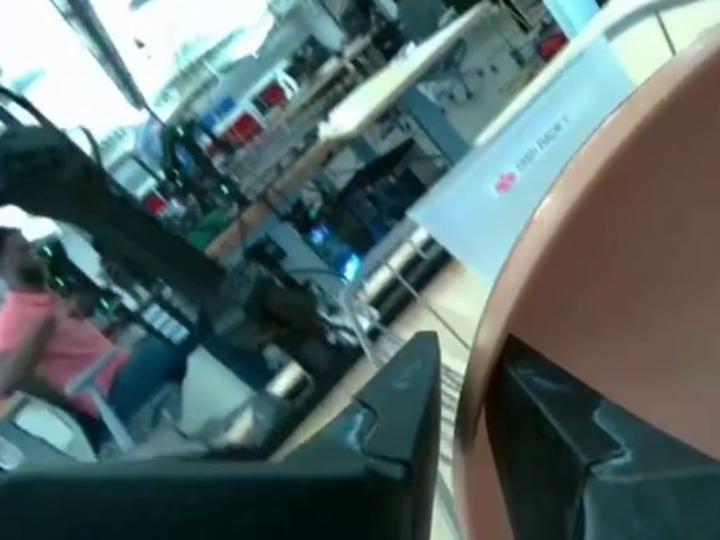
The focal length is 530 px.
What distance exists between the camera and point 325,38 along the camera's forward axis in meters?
4.280

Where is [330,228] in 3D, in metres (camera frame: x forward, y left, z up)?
(2.652, 0.138, 0.203)

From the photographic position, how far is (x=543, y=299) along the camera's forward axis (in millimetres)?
105

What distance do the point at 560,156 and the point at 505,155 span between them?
0.042 m

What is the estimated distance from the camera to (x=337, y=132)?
6.969ft

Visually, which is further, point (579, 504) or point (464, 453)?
point (464, 453)

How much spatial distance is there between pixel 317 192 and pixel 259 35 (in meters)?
2.097

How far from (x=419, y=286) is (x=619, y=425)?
618mm

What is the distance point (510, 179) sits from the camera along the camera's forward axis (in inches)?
14.56

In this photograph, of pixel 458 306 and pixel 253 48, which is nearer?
pixel 458 306

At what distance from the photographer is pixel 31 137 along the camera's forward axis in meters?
0.499

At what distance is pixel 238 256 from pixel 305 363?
1558 mm

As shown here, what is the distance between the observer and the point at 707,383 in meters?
0.118

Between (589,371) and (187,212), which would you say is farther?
(187,212)

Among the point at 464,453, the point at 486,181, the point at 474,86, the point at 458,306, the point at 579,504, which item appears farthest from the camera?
the point at 474,86

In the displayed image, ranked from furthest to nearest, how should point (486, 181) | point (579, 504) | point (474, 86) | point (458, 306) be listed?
point (474, 86)
point (458, 306)
point (486, 181)
point (579, 504)

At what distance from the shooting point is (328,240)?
2.562 metres

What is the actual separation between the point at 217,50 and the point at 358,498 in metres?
4.534

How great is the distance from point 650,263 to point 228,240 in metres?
2.090

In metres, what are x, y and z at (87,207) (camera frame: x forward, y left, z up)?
(0.528, 0.256, 0.059)

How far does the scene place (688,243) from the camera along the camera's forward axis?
0.109 meters

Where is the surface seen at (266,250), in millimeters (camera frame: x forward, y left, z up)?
(2269, 382, 83)

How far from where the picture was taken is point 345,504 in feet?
0.114
